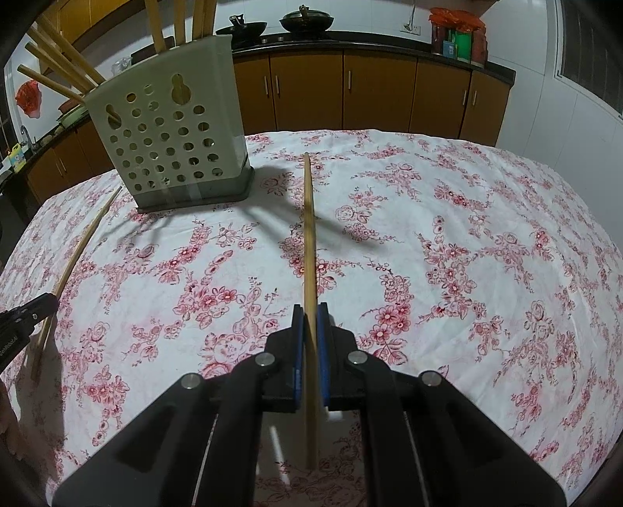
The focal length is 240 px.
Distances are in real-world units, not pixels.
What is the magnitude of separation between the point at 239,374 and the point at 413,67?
58.51 inches

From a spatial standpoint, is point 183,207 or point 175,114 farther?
point 183,207

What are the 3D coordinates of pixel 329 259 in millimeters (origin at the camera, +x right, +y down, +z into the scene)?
(12, 4, 159)

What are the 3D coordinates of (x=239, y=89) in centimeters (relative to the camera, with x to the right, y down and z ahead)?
(-38.5, -88.3, 103.2)

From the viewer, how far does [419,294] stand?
0.137m

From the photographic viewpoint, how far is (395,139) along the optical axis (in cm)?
29.0

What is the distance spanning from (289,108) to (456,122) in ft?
3.437

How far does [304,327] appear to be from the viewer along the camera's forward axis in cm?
11.0

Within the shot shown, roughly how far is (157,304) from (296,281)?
9.8 centimetres

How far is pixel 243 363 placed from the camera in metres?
0.072

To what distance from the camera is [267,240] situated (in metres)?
0.172

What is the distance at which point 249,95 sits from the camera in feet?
3.494

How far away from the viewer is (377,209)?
7.59 inches

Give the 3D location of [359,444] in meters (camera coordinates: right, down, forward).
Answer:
(0.023, 0.090, 0.085)

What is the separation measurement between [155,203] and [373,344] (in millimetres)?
231

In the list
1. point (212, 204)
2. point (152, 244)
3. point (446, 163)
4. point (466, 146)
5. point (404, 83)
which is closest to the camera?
point (152, 244)

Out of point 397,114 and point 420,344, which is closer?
point 420,344

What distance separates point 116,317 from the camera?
0.128 m

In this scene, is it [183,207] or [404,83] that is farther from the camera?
[404,83]

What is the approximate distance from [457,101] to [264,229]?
157.2cm

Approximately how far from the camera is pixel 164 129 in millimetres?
144

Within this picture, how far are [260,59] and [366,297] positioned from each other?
51.73 inches

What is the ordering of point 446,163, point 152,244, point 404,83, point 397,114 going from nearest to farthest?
point 152,244 → point 446,163 → point 404,83 → point 397,114
